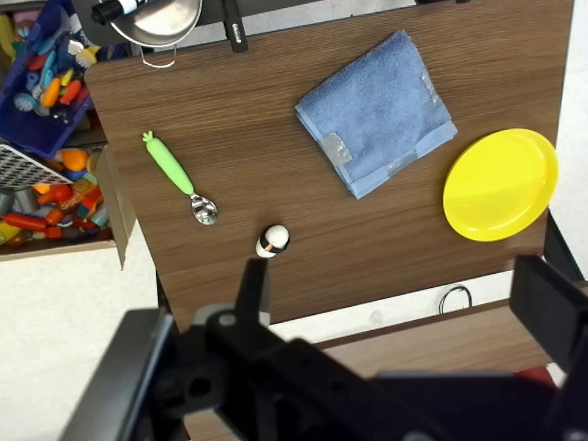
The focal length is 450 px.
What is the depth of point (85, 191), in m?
1.25
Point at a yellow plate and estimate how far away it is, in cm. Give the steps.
Location: (501, 184)
Edge pixels: (455, 230), (546, 139)
Size in pixels = √((546 − 455)² + (230 − 139)²) = 129 px
Physical size ≈ 18.4 cm
Distance from the camera = focal length × physical size ÷ size in pixels = 450 × 18.4 ÷ 129 = 64.2 cm
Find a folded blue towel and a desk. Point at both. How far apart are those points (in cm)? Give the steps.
Folded blue towel: at (376, 109), depth ≈ 57.2 cm
Desk: at (241, 141), depth ≈ 59.5 cm
Offset across the image ≈ 18.0 cm
Depth offset = 59.5 − 57.2 = 2.3 cm
Total distance = √(offset across the image² + depth offset²) = √(18.0² + 2.3²) = 18.1 cm
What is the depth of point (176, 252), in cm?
65.8
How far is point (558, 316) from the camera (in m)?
0.13
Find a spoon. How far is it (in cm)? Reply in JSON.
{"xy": [169, 165], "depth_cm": 56.7}
